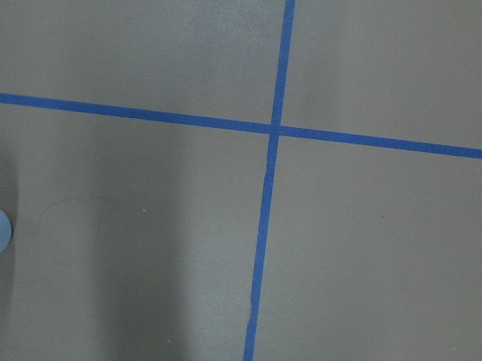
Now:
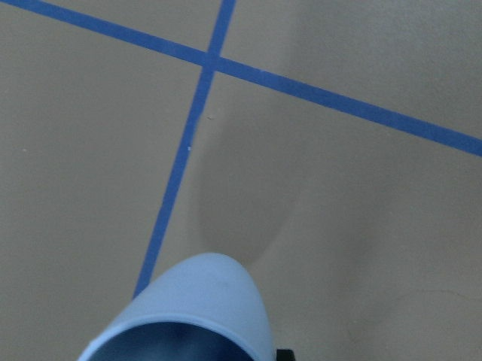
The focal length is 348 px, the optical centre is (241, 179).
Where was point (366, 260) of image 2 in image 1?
[18, 194]
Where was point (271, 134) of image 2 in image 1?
out of view
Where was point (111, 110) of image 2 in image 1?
out of view
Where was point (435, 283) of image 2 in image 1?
[64, 196]
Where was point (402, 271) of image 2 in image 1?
[42, 194]
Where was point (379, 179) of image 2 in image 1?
[10, 138]
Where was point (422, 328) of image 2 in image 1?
[66, 228]
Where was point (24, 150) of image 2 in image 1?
out of view
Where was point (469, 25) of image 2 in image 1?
[34, 33]
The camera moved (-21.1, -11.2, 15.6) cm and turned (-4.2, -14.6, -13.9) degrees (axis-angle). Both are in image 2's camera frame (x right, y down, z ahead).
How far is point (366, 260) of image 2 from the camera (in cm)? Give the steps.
In image 1: (18, 194)
Lens distortion: small
Corrected for the turn = (18, 194) rotated by (4.2, 14.6, 13.9) degrees = (132, 130)
Disparity in x = 132 - 366 = -234 px
Pixels from centre = 132 - 241 = -109 px
Depth = (focal length * move right - pixels from centre * move ahead) / disparity = (348 * (-21.1) - (-109) * 15.6) / (-234) = (-7342.8 - (-1700.4)) / (-234) = -5642.4 / (-234) = 24.1 cm
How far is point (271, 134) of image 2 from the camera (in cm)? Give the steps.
In image 1: out of view, so can't triangulate
Depth by eye: about 24.5 cm
